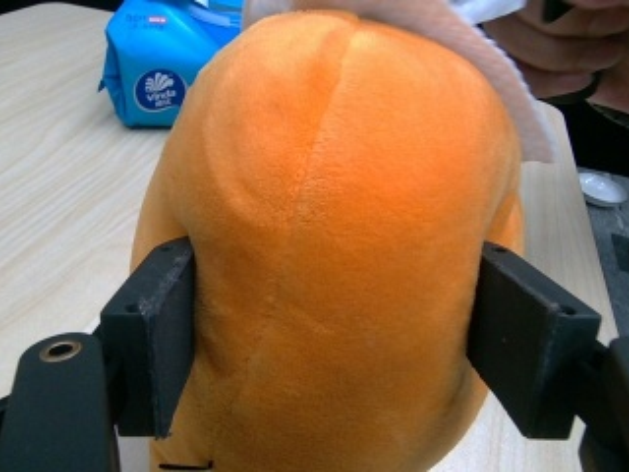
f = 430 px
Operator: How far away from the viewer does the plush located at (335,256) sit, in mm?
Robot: around 71 mm
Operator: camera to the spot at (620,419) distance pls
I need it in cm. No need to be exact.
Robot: around 6 cm
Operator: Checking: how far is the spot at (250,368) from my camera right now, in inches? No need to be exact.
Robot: around 3 in
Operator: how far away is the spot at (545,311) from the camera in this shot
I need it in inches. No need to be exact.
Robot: around 3 in
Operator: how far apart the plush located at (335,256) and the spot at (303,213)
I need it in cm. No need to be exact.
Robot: around 1 cm
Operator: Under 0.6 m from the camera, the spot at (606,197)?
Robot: no
